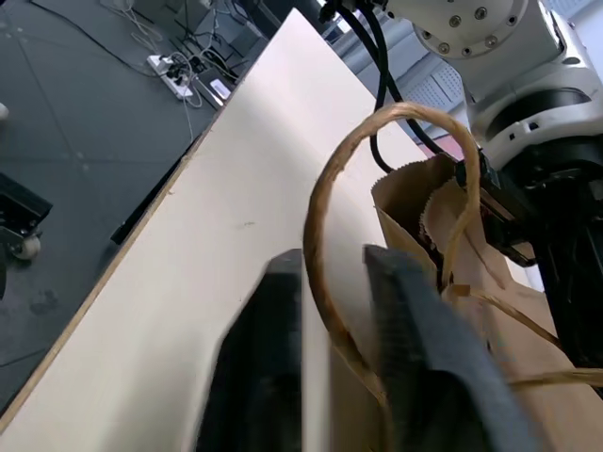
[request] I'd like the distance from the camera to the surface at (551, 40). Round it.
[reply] about 19 cm
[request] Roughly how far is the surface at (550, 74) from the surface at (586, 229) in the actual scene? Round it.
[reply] about 9 cm
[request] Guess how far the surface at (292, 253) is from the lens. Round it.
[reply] about 9 cm
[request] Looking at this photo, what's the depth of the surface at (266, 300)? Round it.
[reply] about 7 cm
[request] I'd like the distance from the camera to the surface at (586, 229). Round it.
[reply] about 15 cm
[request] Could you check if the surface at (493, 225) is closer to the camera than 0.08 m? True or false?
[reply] false
